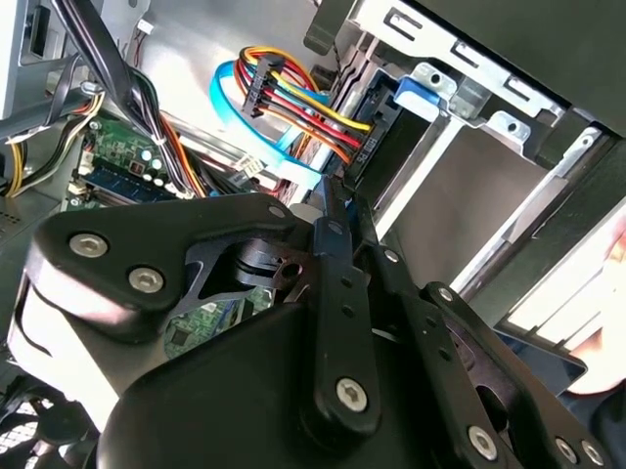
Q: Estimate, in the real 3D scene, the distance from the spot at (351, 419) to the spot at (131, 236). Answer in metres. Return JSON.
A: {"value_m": 0.054}
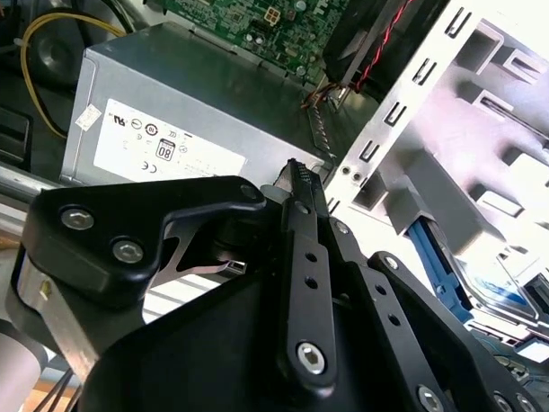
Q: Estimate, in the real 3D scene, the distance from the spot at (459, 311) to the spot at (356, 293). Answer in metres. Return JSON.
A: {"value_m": 0.217}
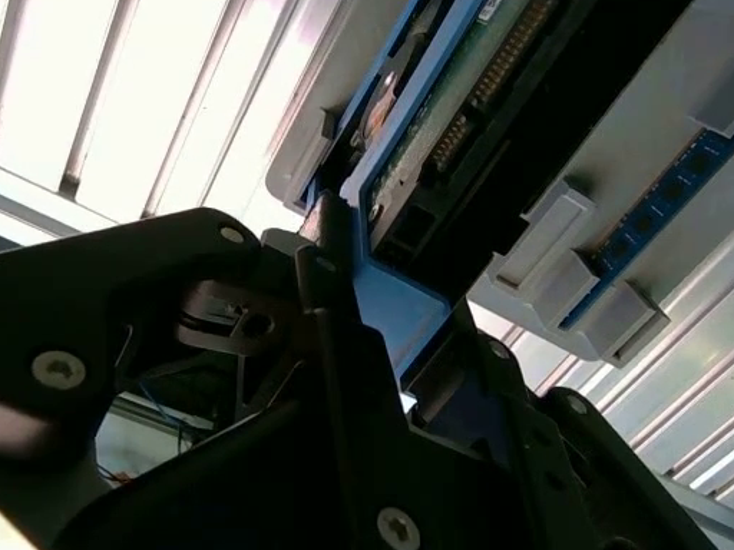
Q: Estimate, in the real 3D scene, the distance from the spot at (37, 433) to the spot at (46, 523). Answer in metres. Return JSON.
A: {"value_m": 0.010}
